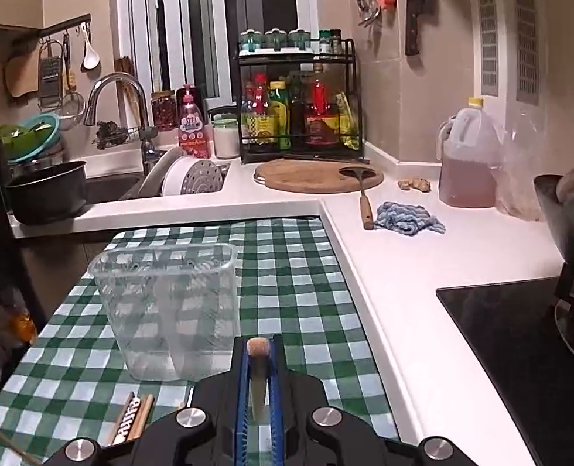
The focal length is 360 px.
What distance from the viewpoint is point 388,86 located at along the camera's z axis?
887 millimetres

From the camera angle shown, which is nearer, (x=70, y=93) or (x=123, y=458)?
(x=123, y=458)

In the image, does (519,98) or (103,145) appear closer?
(519,98)

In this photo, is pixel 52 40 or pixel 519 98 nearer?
pixel 519 98

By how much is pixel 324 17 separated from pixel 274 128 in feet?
1.624

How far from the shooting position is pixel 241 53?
1065mm

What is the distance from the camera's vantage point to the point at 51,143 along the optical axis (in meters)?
1.079

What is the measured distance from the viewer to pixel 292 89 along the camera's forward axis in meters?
1.166

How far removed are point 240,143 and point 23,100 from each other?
0.962 m

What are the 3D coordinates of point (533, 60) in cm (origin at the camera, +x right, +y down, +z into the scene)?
(60.3, -42.7, 64.7)

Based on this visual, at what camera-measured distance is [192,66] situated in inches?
50.50

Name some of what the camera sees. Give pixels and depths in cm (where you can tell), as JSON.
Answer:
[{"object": "pale bamboo chopstick", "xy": [259, 381], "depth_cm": 11.4}, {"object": "clear plastic utensil holder", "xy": [170, 311]}]

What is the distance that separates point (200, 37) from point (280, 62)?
38.6 cm

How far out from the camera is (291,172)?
0.938m

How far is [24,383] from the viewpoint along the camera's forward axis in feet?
1.145

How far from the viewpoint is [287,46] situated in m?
1.069

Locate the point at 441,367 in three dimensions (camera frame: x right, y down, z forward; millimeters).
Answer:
(159, 132, 322)

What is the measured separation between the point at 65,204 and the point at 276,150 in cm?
68.5
